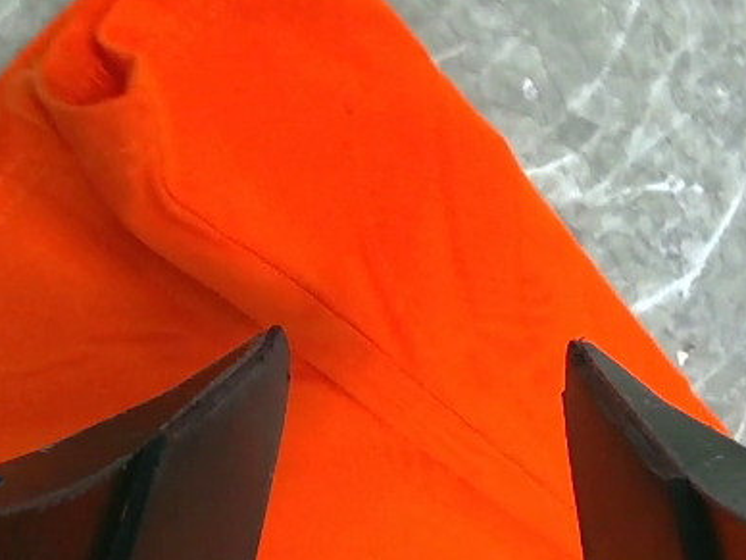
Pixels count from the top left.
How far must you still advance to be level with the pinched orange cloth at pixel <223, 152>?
67 millimeters
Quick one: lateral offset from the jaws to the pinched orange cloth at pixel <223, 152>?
left 56 millimeters
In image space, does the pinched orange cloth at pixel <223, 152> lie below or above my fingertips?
above
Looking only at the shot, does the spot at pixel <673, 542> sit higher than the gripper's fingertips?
no
